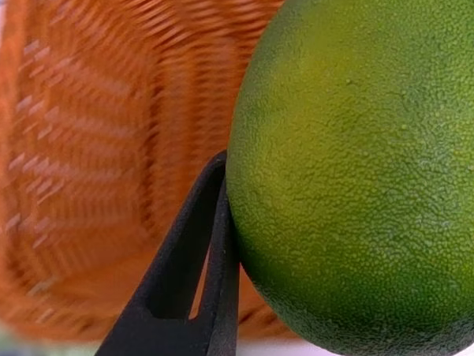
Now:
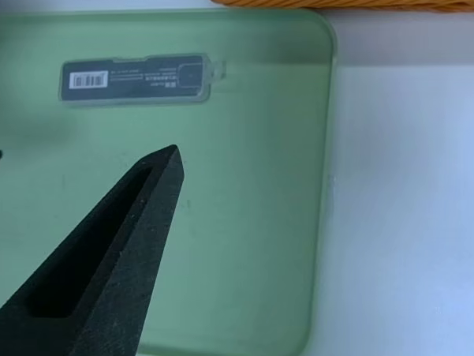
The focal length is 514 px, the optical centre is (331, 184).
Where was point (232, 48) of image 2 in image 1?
hidden
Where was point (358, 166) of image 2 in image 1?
out of view
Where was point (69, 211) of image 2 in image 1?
out of view
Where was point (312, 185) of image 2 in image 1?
out of view
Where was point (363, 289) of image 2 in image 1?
out of view
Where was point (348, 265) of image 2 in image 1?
out of view
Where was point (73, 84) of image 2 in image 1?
out of view
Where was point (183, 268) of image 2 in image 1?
out of view
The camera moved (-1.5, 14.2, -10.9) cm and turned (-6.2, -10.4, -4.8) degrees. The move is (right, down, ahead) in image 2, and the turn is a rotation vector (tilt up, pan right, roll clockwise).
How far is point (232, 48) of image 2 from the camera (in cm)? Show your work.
In image 1: hidden, so can't triangulate
Depth by eye ≈ 40.8 cm
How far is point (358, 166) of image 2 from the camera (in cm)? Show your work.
In image 1: out of view, so can't triangulate
Depth by eye ≈ 37.5 cm
